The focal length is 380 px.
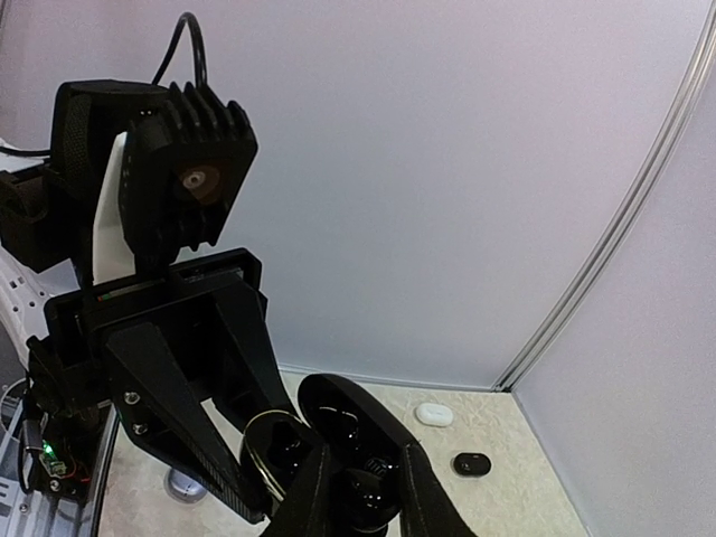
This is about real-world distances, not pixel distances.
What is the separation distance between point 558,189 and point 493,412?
42.3cm

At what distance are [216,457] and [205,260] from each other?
92mm

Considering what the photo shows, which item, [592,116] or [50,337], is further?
[592,116]

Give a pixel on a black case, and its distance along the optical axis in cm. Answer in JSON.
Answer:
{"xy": [471, 462], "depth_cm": 51.8}

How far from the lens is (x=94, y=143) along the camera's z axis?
14.8 cm

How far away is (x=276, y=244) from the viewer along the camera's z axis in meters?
0.517

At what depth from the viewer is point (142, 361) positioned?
0.362ft

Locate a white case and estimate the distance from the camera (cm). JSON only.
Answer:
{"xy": [433, 414], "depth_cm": 58.8}

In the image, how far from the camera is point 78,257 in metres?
0.176

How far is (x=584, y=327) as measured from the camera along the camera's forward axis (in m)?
0.642

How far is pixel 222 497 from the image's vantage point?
0.109 metres

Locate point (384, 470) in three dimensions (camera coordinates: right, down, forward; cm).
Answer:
(0.7, 5.4, 9.1)

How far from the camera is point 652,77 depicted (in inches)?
18.38

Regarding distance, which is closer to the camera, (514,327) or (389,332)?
(389,332)

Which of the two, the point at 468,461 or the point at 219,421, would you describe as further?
the point at 468,461

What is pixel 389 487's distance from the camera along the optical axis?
3.33 inches

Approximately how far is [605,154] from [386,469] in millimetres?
652

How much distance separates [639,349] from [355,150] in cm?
56.3

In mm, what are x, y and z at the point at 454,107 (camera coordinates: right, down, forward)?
(125, -208, 461)
